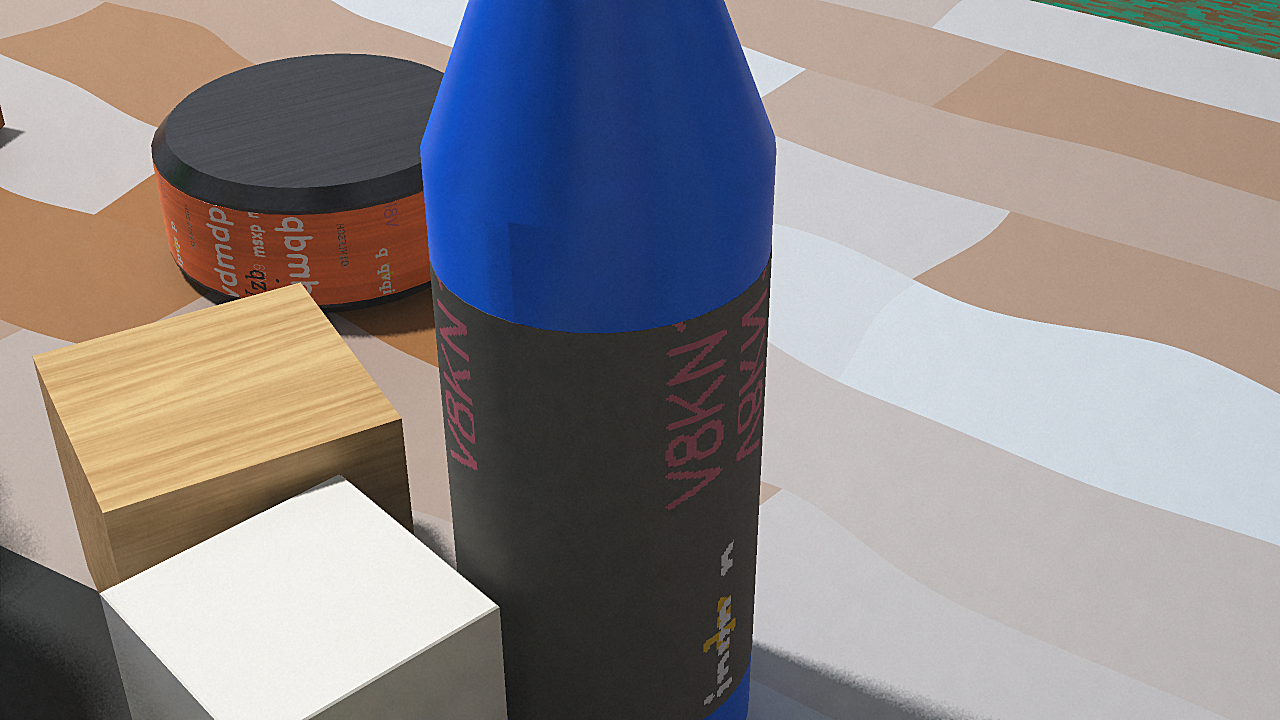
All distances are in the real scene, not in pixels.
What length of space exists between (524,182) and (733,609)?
0.285ft

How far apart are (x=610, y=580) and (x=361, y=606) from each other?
0.127 feet

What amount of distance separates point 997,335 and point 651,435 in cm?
18.2

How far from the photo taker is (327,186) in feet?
1.237

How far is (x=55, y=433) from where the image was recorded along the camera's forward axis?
294 millimetres

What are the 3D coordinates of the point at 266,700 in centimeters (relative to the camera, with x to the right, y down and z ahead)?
(-5.3, 4.9, 23.0)

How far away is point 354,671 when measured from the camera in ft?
0.770

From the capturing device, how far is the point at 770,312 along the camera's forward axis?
1.300ft

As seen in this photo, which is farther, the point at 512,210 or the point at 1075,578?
the point at 1075,578

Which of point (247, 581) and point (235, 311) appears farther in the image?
point (235, 311)

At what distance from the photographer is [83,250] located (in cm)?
42.2

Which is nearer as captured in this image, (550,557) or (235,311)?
(550,557)

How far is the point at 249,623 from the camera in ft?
0.797

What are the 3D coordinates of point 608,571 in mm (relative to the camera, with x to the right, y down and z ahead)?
(-5, 32, 240)

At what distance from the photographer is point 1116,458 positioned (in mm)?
348

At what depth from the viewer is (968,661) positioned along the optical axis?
298 mm

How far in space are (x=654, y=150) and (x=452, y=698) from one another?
3.73 inches
